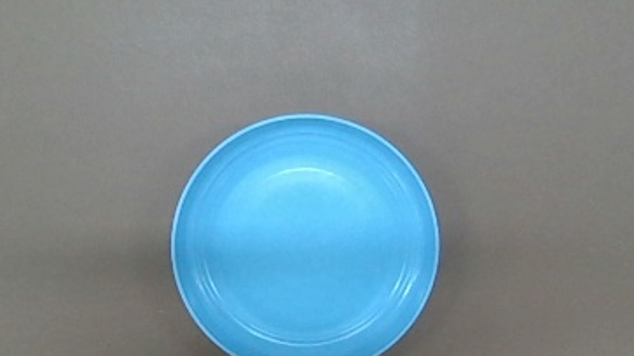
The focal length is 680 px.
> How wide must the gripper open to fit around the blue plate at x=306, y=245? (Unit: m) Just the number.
0.197
